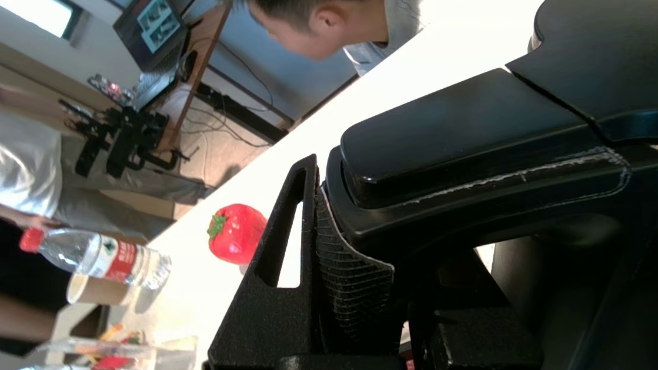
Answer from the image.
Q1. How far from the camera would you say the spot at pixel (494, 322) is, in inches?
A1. 3.0 inches.

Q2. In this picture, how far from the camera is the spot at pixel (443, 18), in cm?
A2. It's roughly 44.5 centimetres from the lens.

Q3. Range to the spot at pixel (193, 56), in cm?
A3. Around 117.4 centimetres.

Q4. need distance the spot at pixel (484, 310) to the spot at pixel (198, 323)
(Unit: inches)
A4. Straight line: 20.7 inches.

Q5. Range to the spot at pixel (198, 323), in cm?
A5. It's 52.7 centimetres away.

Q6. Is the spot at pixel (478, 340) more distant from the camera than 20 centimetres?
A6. No

